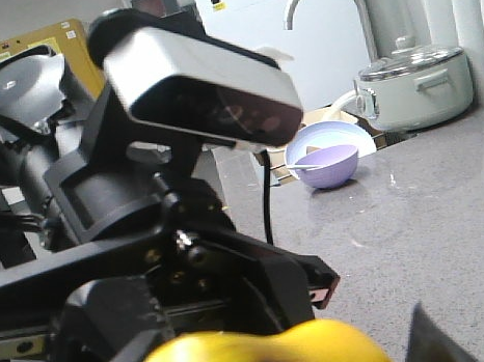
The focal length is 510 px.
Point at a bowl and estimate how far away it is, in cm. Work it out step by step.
Location: (338, 160)
Edges: (296, 172), (358, 162)
Apparent span = √((358 - 296)² + (172 - 162)²) = 63 px
Real span ≈ 11.8 cm
Distance from the camera = focal length × real span / apparent span = 510 × 11.8 / 63 = 95.5 cm
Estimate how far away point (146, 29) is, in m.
0.170
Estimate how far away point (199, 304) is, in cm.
19.5
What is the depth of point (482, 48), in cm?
106.0
